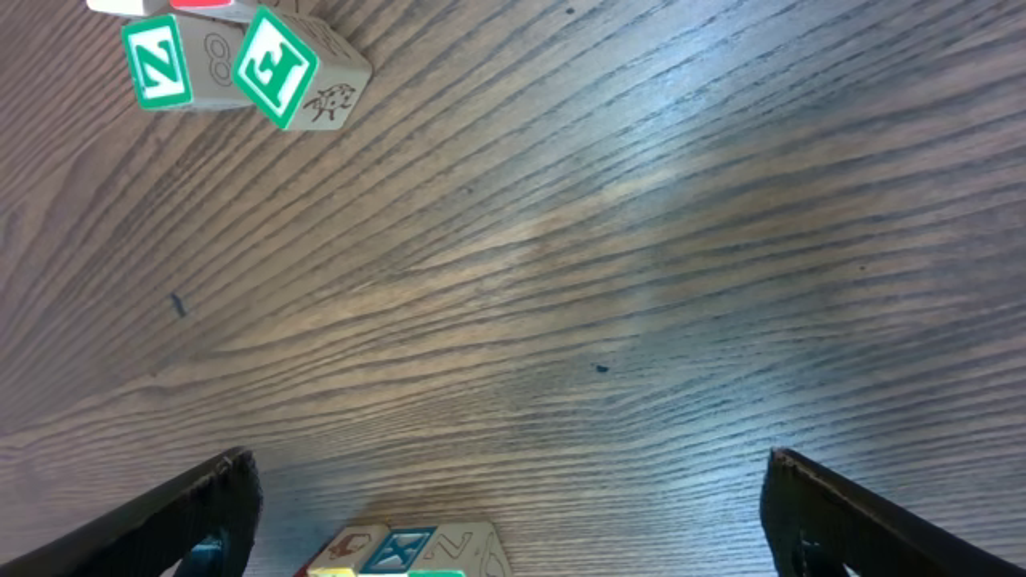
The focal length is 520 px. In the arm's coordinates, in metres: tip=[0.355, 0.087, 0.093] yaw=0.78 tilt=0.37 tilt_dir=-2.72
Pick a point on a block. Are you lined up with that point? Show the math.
Block: at (300, 69)
Spot straight below the gripper: (607, 305)
Error right in the image: about -0.100 m
Error up in the image: about 0.079 m
Image right, in the arm's axes = (cos(yaw), sin(yaw)) = (cos(0.78), sin(0.78)) = (0.711, 0.703)
Image up, in the arm's axes = (-sin(yaw), cos(yaw)) = (-0.703, 0.711)
Move = error right * image right + error up * image up = -0.100 * (0.711, 0.703) + 0.079 * (-0.703, 0.711) = (-0.127, -0.014) m
New position = tip + move = (0.355, 0.087) + (-0.127, -0.014) = (0.228, 0.073) m
Distance to move = sqrt((-0.127)^2 + (-0.014)^2) = 0.128 m
Lined up (within 0.02 m)? 0.128 >= 0.02, so no
